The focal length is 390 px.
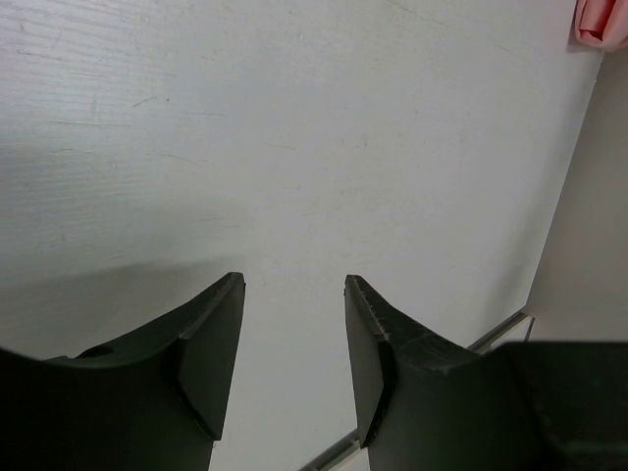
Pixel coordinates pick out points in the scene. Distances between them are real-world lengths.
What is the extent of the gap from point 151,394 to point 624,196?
0.766 meters

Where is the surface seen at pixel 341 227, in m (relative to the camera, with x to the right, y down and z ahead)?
(0.026, -0.009, 0.279)

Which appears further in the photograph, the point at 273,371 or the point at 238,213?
the point at 273,371

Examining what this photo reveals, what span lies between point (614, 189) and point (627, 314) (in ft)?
0.703

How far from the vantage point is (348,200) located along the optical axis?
0.902 feet

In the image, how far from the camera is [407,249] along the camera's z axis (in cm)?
35.4

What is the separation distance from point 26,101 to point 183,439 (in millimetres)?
130

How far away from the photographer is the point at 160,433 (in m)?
0.071

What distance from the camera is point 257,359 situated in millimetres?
262

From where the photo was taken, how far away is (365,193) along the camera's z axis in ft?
0.935

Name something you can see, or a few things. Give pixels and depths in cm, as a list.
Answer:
- basket (601,22): 45.2 cm

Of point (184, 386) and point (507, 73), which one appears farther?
point (507, 73)

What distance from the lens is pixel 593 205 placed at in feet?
2.090

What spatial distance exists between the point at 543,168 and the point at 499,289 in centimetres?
18.7

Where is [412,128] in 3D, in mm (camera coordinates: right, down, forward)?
(83, -87, 299)

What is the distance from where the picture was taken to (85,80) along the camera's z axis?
14.7cm

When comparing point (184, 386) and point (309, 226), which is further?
point (309, 226)

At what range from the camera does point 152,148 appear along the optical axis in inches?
6.76
